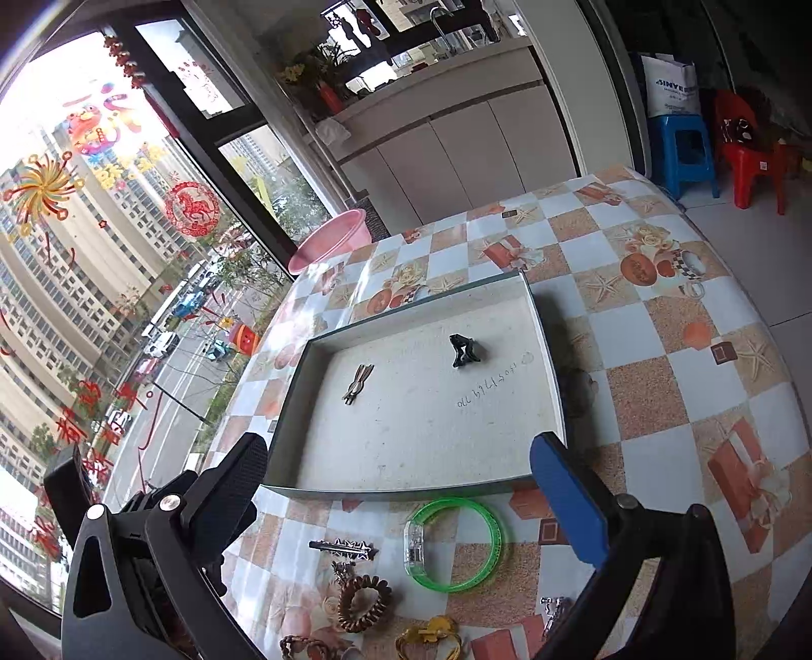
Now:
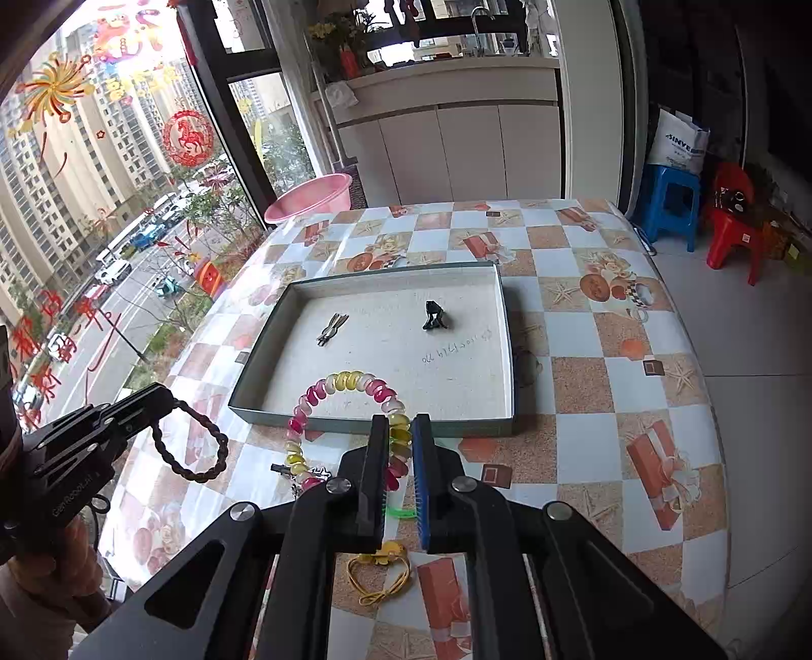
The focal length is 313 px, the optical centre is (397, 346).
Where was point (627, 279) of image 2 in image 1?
[671, 250]
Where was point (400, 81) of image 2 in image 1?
[385, 102]
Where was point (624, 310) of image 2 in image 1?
[677, 289]
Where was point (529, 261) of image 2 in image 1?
[559, 258]
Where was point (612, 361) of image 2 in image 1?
[676, 357]
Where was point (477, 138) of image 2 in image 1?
[478, 140]
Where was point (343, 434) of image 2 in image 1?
[382, 502]
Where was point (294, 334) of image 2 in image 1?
[322, 395]
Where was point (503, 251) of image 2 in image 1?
[529, 253]
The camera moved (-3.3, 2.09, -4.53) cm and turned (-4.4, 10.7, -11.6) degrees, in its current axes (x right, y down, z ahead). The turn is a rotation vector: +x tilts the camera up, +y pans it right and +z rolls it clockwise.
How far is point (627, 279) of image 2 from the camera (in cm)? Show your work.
Match in image 1: (671, 250)
Lens distortion: too large to triangulate
Depth by eye ≈ 32.6 cm
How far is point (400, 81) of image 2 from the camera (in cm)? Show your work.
Match in image 1: (385, 102)
Lens distortion: too large to triangulate
Depth by eye ≈ 103.0 cm
